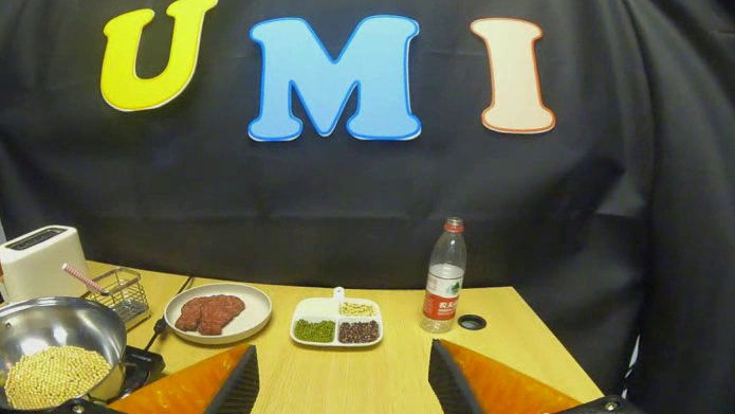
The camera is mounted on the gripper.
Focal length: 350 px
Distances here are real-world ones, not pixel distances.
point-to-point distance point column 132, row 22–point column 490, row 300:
110.0 centimetres
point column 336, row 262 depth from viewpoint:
70.9 centimetres
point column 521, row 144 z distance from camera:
64.5 centimetres
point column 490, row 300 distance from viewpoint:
65.4 centimetres
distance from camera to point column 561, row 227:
66.9 centimetres
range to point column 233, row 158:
65.6 centimetres
